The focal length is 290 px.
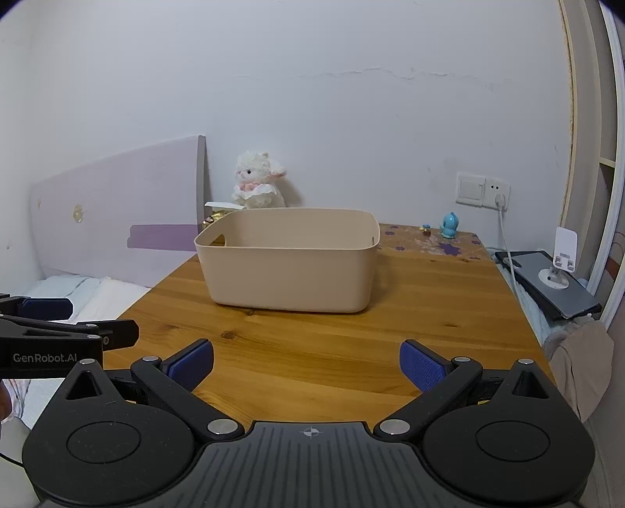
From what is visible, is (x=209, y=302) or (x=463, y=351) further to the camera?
(x=209, y=302)

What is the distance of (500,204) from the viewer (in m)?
0.711

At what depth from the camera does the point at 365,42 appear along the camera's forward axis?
1.990 feet

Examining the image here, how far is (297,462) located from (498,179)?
901mm

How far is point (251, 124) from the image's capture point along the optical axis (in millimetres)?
796

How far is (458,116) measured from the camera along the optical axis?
645mm

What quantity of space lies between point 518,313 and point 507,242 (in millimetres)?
442

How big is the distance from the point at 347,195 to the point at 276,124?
30.2cm

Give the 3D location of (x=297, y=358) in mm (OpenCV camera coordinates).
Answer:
(-17, 113, 380)

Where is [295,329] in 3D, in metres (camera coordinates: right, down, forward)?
(-0.022, 0.082, 0.435)

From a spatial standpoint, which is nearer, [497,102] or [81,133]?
[497,102]

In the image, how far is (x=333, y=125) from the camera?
749mm

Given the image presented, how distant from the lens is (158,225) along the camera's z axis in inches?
36.51

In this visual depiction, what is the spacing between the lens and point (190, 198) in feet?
2.848

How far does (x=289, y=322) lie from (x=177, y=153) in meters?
0.736

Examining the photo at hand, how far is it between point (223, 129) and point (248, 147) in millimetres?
108

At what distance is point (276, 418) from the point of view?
0.969ft

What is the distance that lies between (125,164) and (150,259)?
386 millimetres

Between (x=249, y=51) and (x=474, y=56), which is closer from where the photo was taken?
(x=474, y=56)

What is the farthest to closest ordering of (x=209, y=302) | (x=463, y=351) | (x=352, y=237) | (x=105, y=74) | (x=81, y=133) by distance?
1. (x=81, y=133)
2. (x=105, y=74)
3. (x=352, y=237)
4. (x=209, y=302)
5. (x=463, y=351)

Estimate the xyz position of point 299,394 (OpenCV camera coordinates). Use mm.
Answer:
(-13, 141, 325)

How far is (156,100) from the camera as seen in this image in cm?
81.1

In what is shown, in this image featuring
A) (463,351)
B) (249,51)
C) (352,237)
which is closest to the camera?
(463,351)
